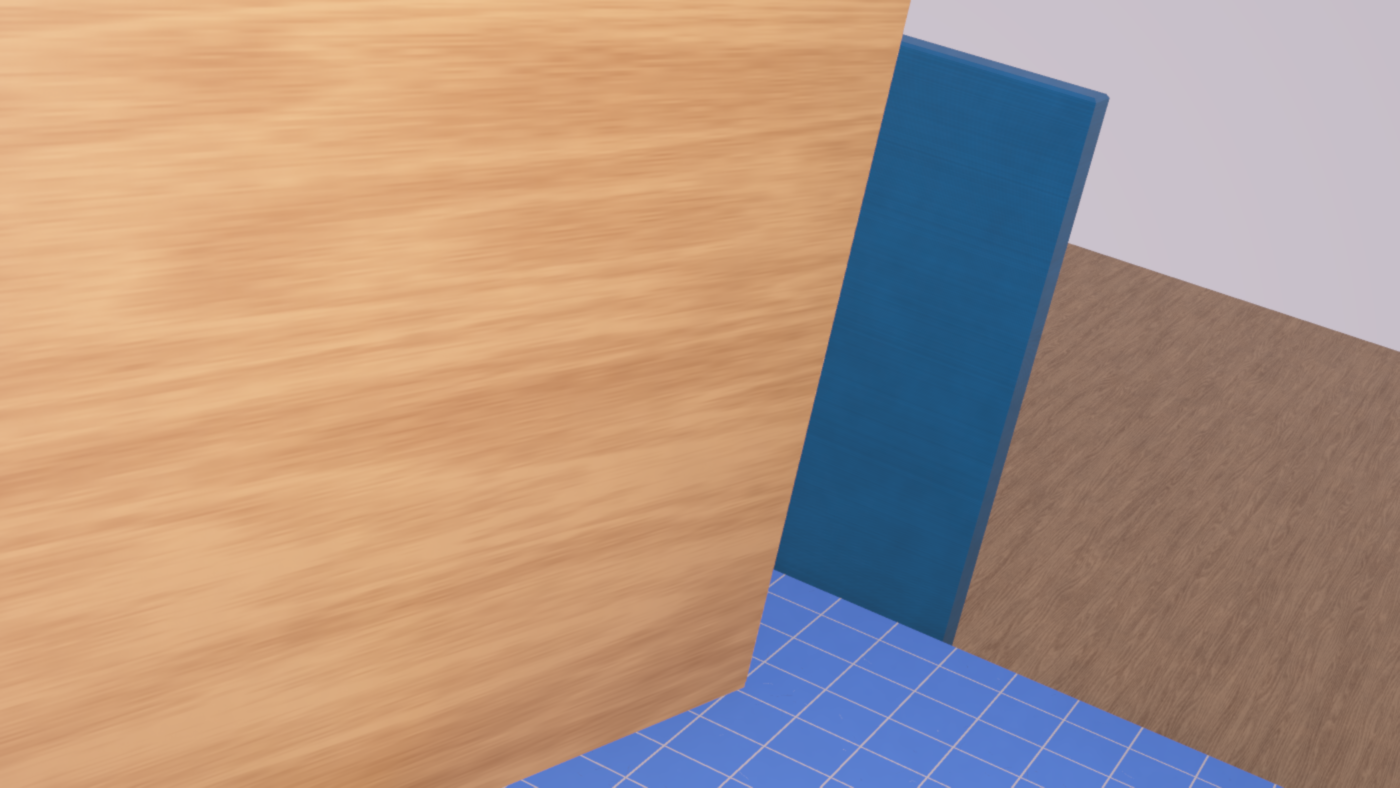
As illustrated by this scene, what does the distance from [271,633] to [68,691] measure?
0.095 metres

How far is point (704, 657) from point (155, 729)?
1.224 ft

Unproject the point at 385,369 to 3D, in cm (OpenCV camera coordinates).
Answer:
(-13.3, -1.0, 77.6)

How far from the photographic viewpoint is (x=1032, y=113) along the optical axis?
202.2 cm

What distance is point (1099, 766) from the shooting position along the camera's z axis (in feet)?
3.609

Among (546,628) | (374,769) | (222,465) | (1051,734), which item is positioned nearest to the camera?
(222,465)

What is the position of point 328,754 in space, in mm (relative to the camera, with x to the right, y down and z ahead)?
(-171, 166, 847)

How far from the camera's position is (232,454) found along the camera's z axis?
0.732 metres

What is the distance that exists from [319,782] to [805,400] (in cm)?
34.3

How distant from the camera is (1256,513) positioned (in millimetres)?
3736

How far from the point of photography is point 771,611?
1198mm

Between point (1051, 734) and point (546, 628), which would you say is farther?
point (1051, 734)

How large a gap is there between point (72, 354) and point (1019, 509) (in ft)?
9.784

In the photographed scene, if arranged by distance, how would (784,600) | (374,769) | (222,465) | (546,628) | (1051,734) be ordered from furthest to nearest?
(784,600)
(1051,734)
(546,628)
(374,769)
(222,465)

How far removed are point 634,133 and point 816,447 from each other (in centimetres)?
144.0

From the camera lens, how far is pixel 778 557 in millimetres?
2315

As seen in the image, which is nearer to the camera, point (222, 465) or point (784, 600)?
point (222, 465)

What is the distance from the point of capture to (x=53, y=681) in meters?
0.711

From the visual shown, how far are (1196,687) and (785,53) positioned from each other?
2.316 metres

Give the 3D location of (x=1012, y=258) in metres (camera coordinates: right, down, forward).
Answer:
(0.353, -0.153, 2.074)

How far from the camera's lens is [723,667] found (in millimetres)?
1076

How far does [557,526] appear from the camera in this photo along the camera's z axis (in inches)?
35.67

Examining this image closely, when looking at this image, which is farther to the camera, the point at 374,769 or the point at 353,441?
the point at 374,769
